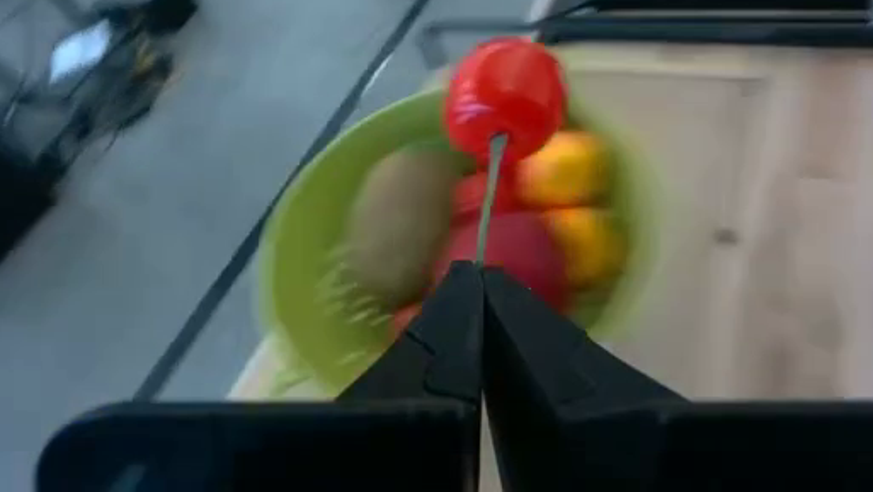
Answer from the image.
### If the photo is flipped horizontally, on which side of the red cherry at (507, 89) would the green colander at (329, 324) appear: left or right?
right

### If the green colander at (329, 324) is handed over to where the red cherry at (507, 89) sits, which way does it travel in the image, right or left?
right

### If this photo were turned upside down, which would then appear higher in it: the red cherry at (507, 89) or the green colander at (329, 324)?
the green colander

